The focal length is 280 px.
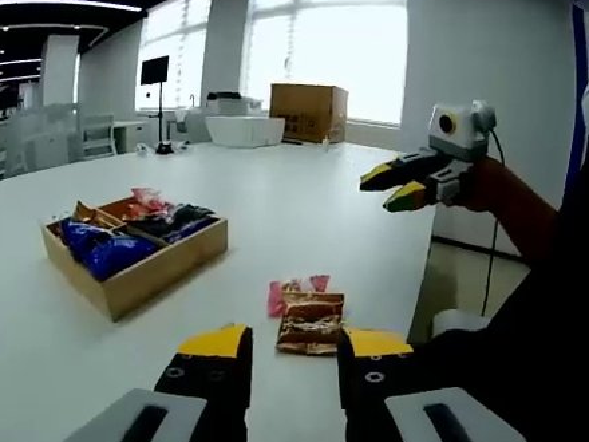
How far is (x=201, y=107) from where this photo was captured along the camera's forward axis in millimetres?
2972

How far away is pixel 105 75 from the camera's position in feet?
13.05

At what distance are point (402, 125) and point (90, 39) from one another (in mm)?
6354

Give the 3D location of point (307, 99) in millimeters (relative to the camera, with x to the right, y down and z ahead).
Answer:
(86, -791, 1721)

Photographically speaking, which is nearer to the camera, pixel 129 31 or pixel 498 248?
pixel 498 248

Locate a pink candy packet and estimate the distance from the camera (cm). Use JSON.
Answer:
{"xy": [292, 293], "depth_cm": 28.1}

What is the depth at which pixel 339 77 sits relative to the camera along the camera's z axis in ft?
7.50

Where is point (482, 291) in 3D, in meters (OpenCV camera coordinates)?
(1.290, 0.510, 1.580)

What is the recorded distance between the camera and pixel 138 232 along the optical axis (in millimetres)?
315

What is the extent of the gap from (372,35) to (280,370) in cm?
258.9

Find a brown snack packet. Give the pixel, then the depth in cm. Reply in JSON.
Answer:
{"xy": [308, 323], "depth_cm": 25.3}

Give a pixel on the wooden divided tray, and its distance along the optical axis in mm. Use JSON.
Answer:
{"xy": [155, 280], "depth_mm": 274}

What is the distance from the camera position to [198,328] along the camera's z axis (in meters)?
0.24

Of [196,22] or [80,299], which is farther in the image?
[196,22]

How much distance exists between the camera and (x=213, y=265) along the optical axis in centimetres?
34.9

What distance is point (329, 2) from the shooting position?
2.05 meters

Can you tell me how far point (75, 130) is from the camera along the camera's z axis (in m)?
0.97

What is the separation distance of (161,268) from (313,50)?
8.648ft

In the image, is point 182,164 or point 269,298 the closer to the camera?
point 269,298

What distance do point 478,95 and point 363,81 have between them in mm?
1020
